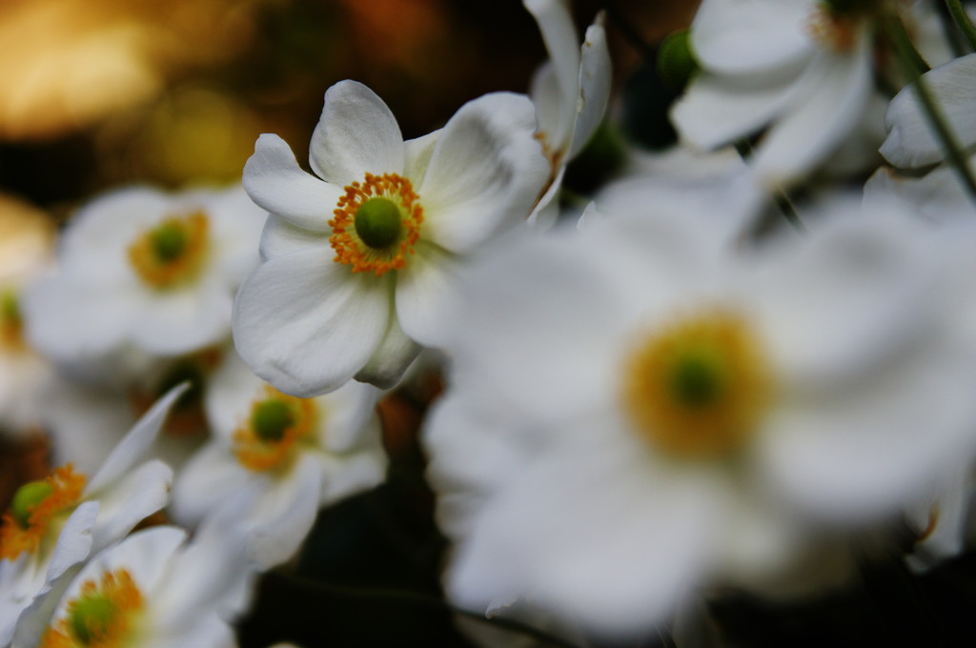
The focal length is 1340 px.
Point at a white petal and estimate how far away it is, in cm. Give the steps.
Pixel: (482, 172)
Endpoints: (445, 247), (519, 94)
Span in the image = √((519 - 445)² + (247 - 94)²) = 170 px
Actual span ≈ 3.0 cm
Depth = focal length × actual span / span in the image = 1340 × 3.0 / 170 = 23.6 cm
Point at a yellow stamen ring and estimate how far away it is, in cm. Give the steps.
Pixel: (697, 387)
Endpoints: (640, 434), (754, 339)
Span in the image = √((754 - 640)² + (434 - 339)²) = 148 px
Actual span ≈ 1.8 cm
Depth = focal length × actual span / span in the image = 1340 × 1.8 / 148 = 16.3 cm
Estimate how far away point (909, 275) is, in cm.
15.0
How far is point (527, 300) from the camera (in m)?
0.163
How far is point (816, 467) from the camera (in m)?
0.153
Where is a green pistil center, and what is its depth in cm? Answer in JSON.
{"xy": [698, 379], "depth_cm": 16.3}
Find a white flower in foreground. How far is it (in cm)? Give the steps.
Pixel: (375, 233)
Endpoints: (252, 368), (506, 95)
Span in the image = √((506 - 252)² + (368 - 95)²) = 373 px
Actual span ≈ 6.6 cm
Depth = focal length × actual span / span in the image = 1340 × 6.6 / 373 = 23.7 cm
